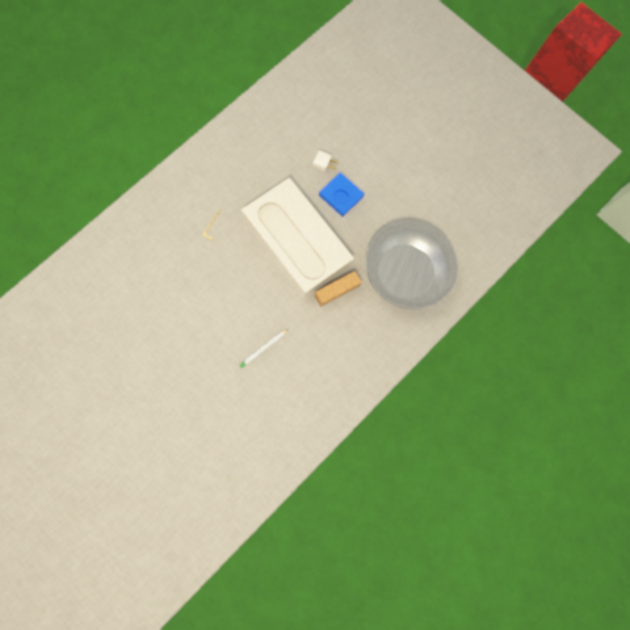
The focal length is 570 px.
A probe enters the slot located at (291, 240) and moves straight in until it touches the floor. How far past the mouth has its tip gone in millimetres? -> 13 millimetres
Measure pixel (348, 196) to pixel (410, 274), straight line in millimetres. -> 191 millimetres
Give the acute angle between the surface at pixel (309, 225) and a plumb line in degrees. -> 90°
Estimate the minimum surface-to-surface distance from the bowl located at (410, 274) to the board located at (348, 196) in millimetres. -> 80 millimetres
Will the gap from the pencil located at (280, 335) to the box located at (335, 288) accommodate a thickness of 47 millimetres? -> yes
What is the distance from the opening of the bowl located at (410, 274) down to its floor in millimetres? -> 42 millimetres
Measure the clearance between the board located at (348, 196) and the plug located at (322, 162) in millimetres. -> 10 millimetres
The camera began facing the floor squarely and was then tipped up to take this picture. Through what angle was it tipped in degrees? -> 15°
